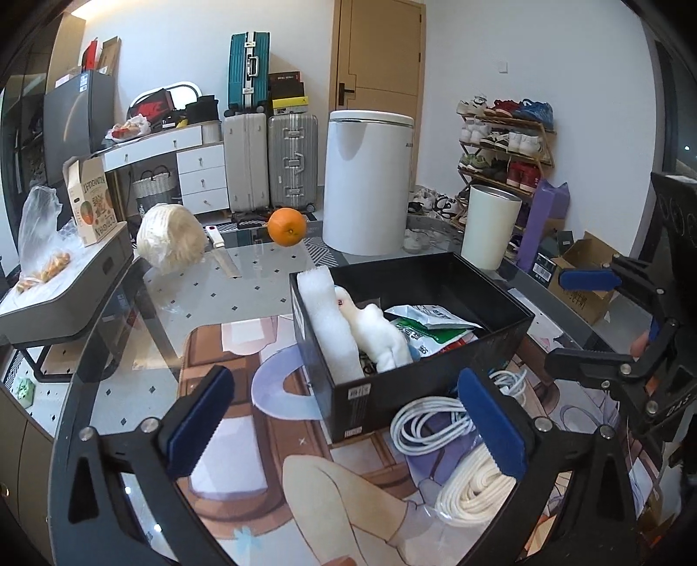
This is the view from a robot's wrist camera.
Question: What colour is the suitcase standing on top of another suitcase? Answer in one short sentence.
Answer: The suitcase on top is teal.

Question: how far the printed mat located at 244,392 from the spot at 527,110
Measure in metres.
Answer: 1.733

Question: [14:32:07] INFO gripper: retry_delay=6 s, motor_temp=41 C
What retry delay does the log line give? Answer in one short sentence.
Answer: The retry delay is 6 s.

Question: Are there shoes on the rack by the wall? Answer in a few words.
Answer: Yes, there are several pairs.

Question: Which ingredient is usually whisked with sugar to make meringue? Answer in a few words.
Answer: Egg whites

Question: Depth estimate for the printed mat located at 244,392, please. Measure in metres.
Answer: 0.200

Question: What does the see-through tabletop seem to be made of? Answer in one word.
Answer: Glass

